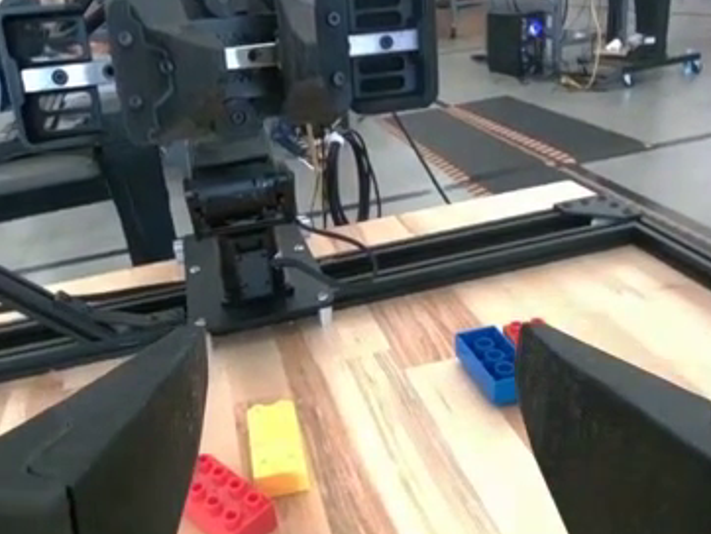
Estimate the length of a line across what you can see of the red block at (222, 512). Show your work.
Physical size: about 3.5 cm
Opposite edges: (207, 533), (246, 481)
Apparent size = sqrt((246 - 207)^2 + (533 - 481)^2) = 65 px
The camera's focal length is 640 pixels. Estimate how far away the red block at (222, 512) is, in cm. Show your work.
Depth = focal length * physical size / apparent size = 640 * 3.5 / 65 = 34.5 cm
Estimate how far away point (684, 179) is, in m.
2.756
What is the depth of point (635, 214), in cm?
61.8
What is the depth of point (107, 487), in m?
0.066
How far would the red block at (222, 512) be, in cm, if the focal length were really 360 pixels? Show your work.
Depth = focal length * physical size / apparent size = 360 * 3.5 / 65 = 19.4 cm
